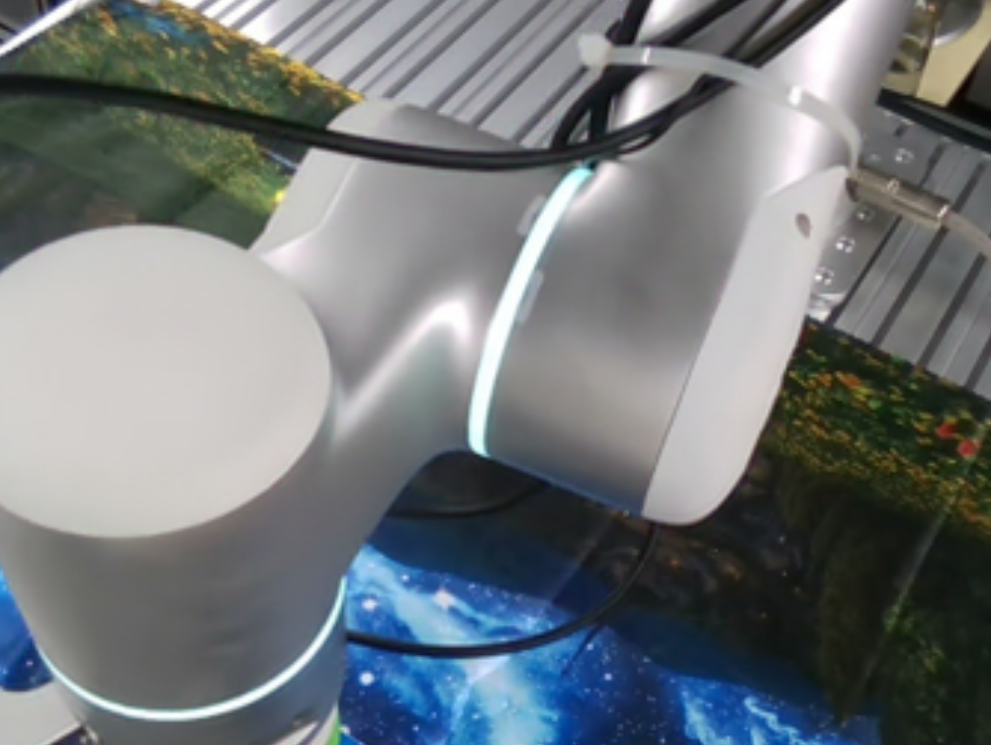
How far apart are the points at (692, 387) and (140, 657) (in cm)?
17.3
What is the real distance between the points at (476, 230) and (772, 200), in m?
0.091
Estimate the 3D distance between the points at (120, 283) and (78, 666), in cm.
13.3
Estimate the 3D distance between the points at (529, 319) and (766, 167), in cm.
8.6
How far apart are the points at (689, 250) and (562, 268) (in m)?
0.038
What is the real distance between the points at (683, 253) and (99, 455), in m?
0.184
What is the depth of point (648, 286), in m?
0.399
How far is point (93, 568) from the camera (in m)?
0.331
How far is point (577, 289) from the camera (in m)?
0.399
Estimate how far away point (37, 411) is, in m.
0.290
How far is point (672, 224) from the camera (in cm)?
40.5
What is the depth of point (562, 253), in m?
0.403
